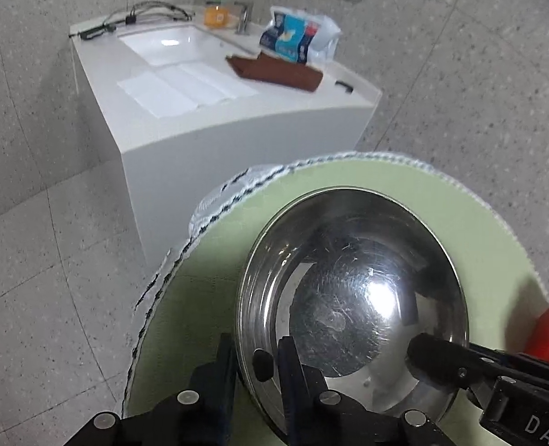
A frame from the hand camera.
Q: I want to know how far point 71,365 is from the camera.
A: 71.1 cm
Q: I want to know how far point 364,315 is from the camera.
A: 16.1 cm
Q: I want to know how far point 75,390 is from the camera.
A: 66.2 cm
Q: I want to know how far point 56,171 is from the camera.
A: 104.8 cm
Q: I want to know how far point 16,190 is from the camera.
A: 96.4 cm
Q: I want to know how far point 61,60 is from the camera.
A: 71.2 cm
